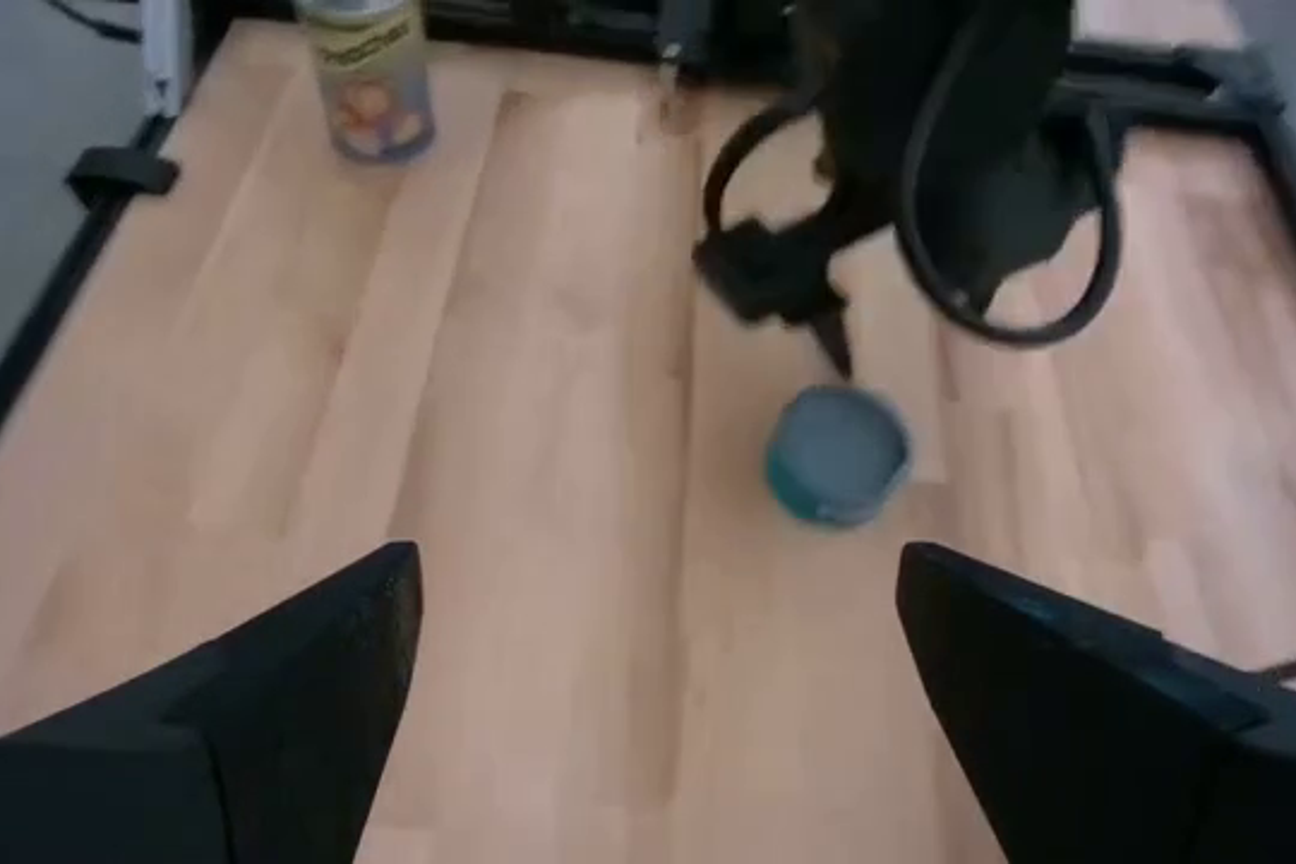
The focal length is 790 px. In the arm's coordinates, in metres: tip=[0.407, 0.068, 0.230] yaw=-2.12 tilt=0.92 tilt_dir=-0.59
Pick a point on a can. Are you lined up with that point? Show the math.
Can: pixel (361, 104)
Spot straight below the gripper: (591, 802)
Offset right in the picture ≈ -0.140 m
Offset up in the picture ≈ 0.360 m
Picture right, in the arm's axes = (cos(yaw), sin(yaw)) = (cos(-2.12), sin(-2.12)) = (-0.522, -0.853)
Picture up, in the arm's axes = (-sin(yaw), cos(yaw)) = (0.853, -0.522)
Move = offset right * picture right + offset up * picture up = -0.140 * (-0.522, -0.853) + 0.360 * (0.853, -0.522) = (0.380, -0.068) m
Target = tip + move = (0.407, 0.068) + (0.380, -0.068) = (0.787, 0.000) m
Distance to move = sqrt(0.380^2 + (-0.068)^2) = 0.386 m
Lined up (within 0.02 m)? 0.386 >= 0.02, so no
